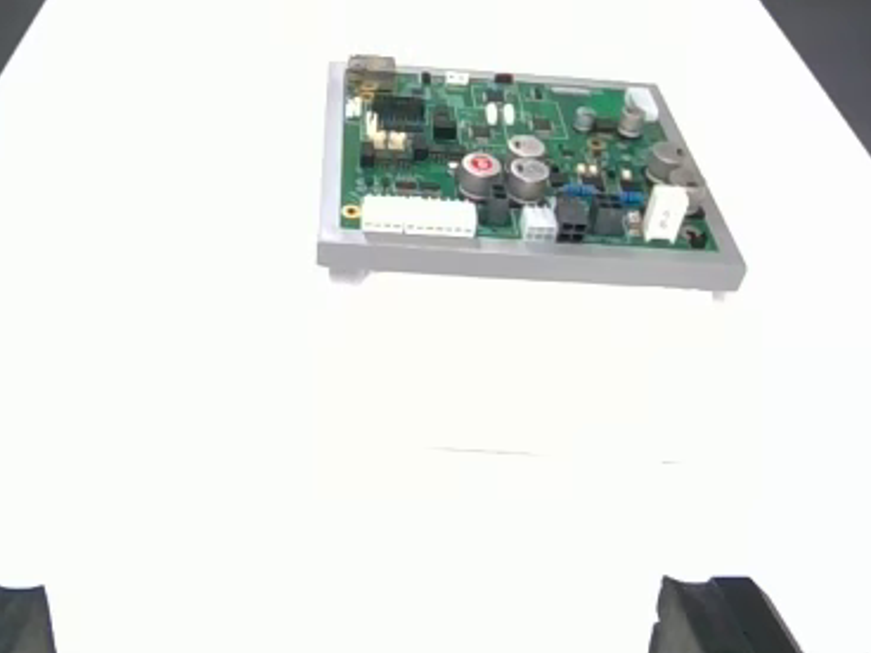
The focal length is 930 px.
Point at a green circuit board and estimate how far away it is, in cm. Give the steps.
Pixel: (429, 136)
Endpoints: (344, 143), (694, 163)
Apparent size = √((694 − 344)² + (163 − 143)²) = 351 px
True size ≈ 17.9 cm
Distance from the camera = focal length × true size / apparent size = 930 × 17.9 / 351 = 47.4 cm
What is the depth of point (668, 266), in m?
0.428
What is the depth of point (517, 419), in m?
0.497
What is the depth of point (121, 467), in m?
0.480
